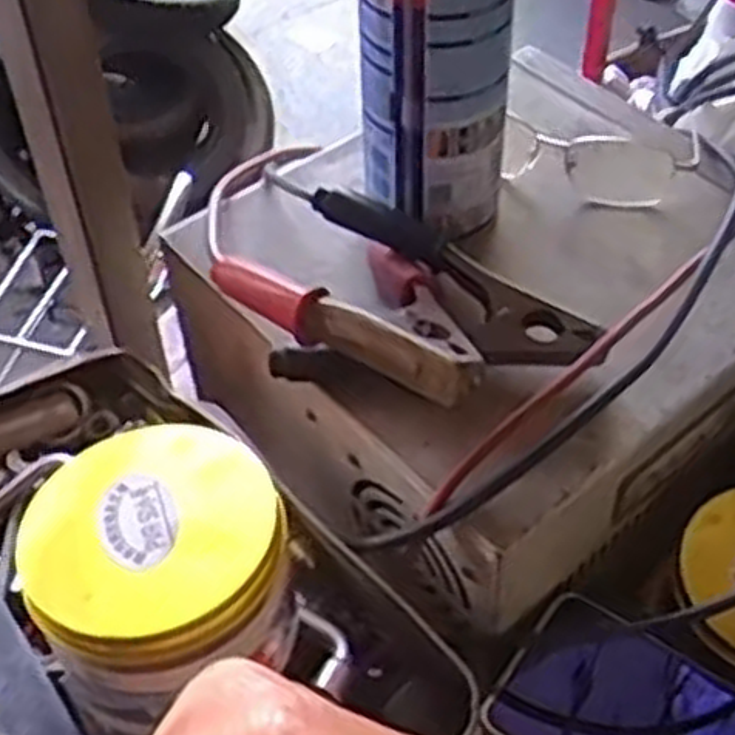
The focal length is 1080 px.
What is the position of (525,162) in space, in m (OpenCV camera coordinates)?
(0.079, -0.102, 0.529)

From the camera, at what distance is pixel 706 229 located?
0.509m

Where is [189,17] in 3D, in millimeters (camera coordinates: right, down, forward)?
(-318, -624, 1916)

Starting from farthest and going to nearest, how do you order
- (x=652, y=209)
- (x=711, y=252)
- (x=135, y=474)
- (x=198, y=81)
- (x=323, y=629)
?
(x=198, y=81) > (x=652, y=209) > (x=711, y=252) > (x=323, y=629) > (x=135, y=474)

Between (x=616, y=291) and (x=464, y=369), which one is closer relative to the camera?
(x=464, y=369)

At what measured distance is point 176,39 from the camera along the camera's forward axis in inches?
75.89

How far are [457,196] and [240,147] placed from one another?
64.77 inches

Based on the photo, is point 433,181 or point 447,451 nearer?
point 447,451

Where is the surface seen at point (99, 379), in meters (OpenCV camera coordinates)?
(-0.119, 0.005, 0.491)

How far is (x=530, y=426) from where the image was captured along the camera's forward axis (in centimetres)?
43.0

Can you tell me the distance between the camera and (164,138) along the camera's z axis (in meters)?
2.006

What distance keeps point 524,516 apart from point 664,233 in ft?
0.583

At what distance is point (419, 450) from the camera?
427mm

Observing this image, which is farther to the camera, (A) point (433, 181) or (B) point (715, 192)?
(B) point (715, 192)

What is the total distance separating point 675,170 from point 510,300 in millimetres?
137

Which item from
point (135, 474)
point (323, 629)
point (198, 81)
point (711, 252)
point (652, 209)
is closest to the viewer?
point (135, 474)

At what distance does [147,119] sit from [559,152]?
62.58 inches

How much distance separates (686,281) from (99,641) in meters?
0.270

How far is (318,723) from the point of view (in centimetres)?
12.5

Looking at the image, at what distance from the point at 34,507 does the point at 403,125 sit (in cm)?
20.9

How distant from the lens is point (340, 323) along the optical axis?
0.410 meters

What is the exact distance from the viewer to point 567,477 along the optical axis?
0.414 meters

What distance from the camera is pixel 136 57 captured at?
1.939 metres
